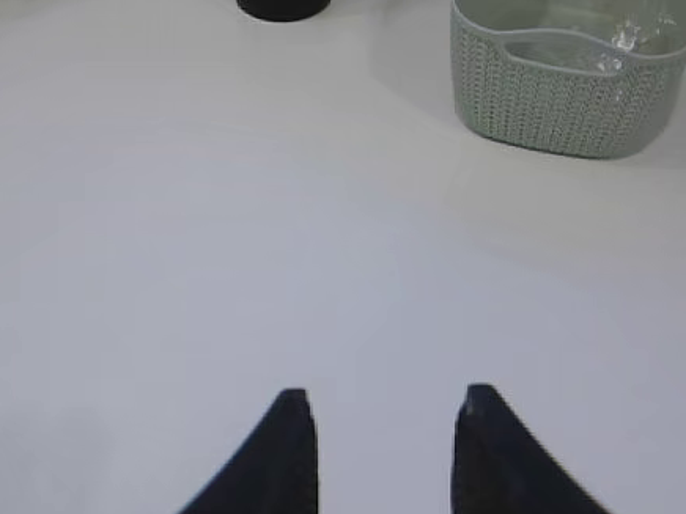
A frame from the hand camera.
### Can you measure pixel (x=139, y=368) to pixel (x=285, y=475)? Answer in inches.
roughly 12.8 in

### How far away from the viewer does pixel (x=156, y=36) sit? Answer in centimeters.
That's 58.8 cm.

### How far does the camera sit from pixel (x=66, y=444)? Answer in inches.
Roughly 14.7 in from the viewpoint.

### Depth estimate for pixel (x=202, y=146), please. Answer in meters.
I'd say 0.507 m.

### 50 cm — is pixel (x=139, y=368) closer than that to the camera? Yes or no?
Yes.

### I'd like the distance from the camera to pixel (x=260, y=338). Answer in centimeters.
Roughly 40.9 cm.

